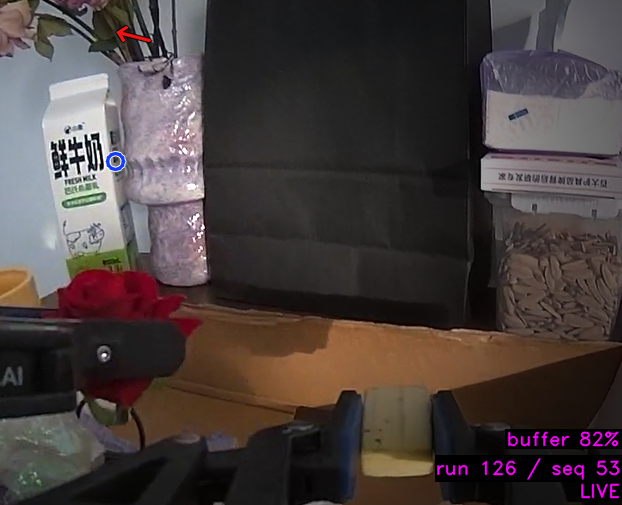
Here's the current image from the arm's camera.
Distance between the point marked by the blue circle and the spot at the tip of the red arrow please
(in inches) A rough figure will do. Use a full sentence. Measured in 3D, the distance from the point marked by the blue circle to the spot at the tip of the red arrow is 5 inches.
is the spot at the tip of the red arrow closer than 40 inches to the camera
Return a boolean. true
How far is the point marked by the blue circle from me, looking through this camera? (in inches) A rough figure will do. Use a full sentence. From the viewpoint of this photo, the point marked by the blue circle is 20 inches away.
